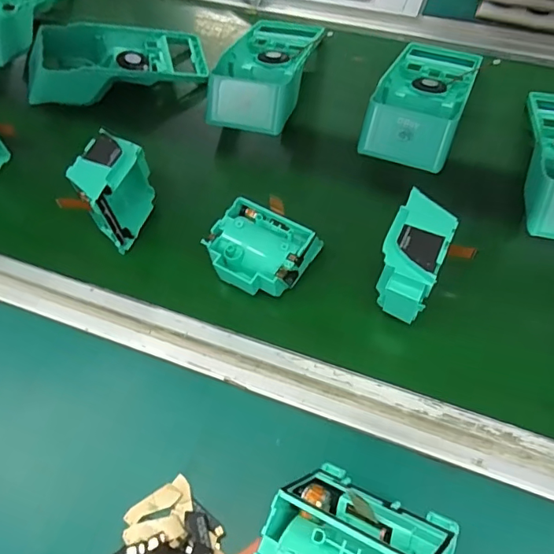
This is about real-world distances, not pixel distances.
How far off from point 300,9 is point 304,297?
0.395 meters

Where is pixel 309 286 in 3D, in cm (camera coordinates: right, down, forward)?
(2.7, 0.8, 41.0)

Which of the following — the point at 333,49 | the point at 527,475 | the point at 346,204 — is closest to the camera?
the point at 527,475

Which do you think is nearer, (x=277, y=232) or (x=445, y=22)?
(x=277, y=232)

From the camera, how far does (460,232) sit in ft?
1.452

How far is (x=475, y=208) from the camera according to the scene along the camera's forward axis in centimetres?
45.2

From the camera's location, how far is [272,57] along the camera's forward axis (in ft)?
1.758

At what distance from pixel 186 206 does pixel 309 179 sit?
119 millimetres

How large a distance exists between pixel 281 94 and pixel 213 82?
67 mm

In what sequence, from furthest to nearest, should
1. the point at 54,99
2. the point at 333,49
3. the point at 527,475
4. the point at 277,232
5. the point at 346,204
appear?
1. the point at 333,49
2. the point at 54,99
3. the point at 346,204
4. the point at 277,232
5. the point at 527,475

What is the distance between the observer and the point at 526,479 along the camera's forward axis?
0.325 m

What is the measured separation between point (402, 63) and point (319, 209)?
0.651 feet

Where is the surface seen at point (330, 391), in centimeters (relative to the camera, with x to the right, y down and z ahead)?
(3.9, 8.3, 36.1)

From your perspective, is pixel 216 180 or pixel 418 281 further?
pixel 216 180

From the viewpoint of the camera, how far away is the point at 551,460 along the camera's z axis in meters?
0.329

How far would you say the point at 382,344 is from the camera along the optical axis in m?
0.399

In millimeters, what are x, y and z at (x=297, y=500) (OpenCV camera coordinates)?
(10, 102, 228)

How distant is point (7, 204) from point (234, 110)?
245mm

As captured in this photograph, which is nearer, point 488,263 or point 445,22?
point 488,263

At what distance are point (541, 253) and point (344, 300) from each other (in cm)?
17.6

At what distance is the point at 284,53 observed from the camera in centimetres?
53.7

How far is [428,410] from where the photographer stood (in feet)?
1.149

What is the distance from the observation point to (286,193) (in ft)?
1.521
